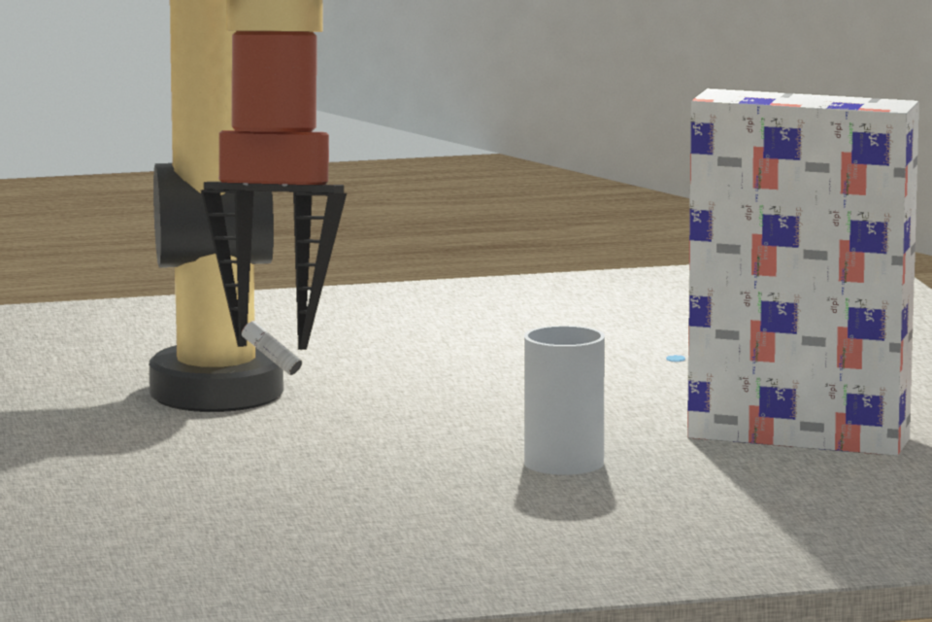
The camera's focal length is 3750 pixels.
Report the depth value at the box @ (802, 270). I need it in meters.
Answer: About 3.13 m.
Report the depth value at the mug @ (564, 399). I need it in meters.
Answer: About 3.08 m.
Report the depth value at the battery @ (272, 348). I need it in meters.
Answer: About 2.75 m.
